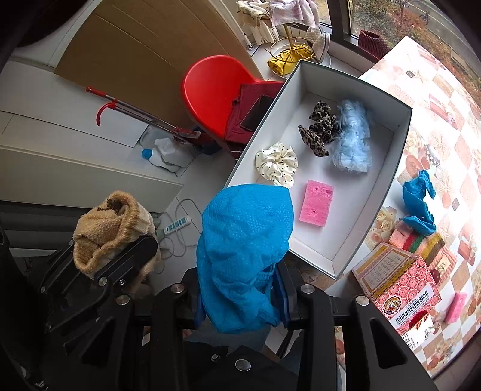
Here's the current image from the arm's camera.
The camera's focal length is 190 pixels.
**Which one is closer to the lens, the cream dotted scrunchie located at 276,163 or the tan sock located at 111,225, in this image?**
the tan sock

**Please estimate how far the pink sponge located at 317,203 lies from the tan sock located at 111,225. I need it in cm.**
roughly 28.1 centimeters

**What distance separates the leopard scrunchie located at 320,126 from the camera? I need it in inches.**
roughly 10.2 inches

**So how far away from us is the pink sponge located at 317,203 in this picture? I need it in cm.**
roughly 28.7 centimeters

